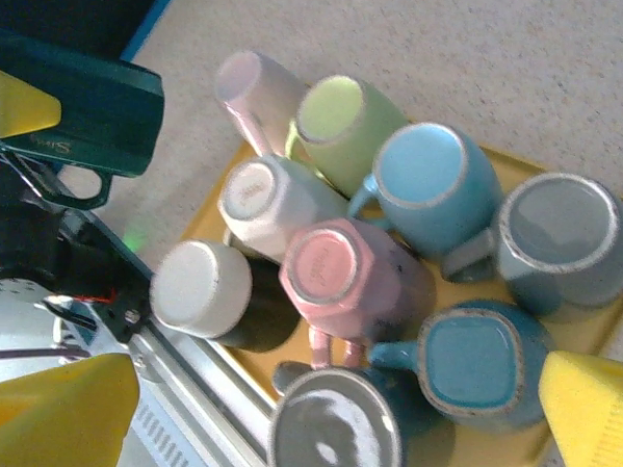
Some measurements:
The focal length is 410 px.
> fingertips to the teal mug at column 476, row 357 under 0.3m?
yes
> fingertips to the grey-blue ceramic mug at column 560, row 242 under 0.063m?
no
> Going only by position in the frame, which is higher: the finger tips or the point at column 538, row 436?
the finger tips
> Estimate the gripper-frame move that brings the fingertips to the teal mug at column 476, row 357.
0.068m to the right / 0.072m down / 0.077m forward
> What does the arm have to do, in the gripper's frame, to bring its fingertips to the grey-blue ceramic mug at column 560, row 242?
0.109m to the right / 0.024m down / 0.104m forward
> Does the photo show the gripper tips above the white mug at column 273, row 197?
no
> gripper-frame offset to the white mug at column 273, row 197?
0.042m to the left / 0.035m down / 0.186m forward
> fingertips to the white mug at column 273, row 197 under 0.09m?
no
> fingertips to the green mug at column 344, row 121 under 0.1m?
no
